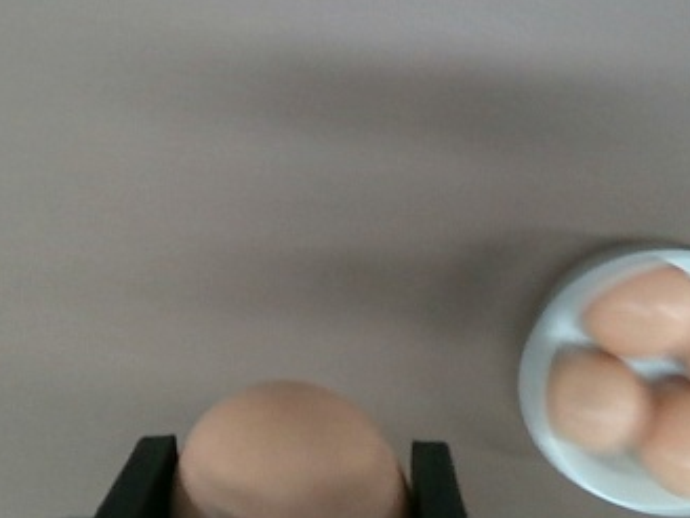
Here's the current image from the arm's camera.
Is pixel (510, 405) out past 84 centimetres from the camera?
Answer: No.
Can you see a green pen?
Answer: No.
Give a pixel on an egg, and its distance along the optical axis in centimeters.
Answer: (293, 514), 13.6 centimetres
How far into the scene is pixel (373, 87), counting from the camera?
Answer: Maybe 35.9 centimetres.
